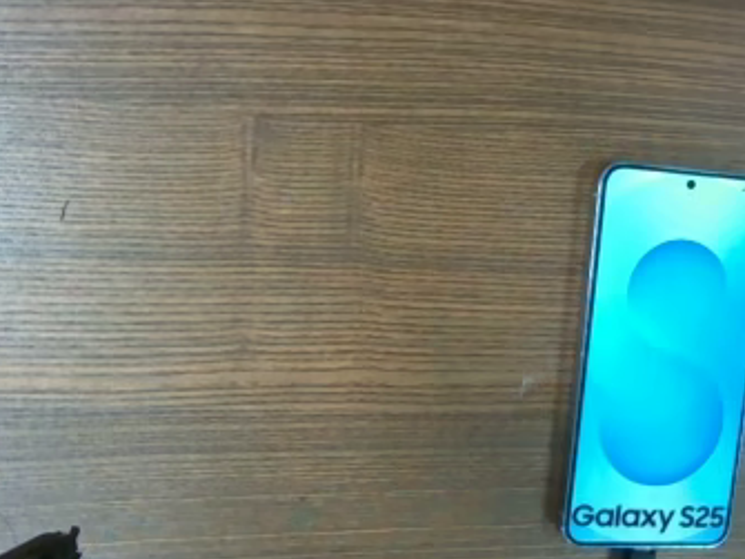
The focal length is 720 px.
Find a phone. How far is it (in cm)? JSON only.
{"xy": [683, 221], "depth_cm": 26.6}
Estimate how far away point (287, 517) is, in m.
0.263
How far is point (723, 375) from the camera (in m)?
0.277
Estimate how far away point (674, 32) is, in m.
0.265
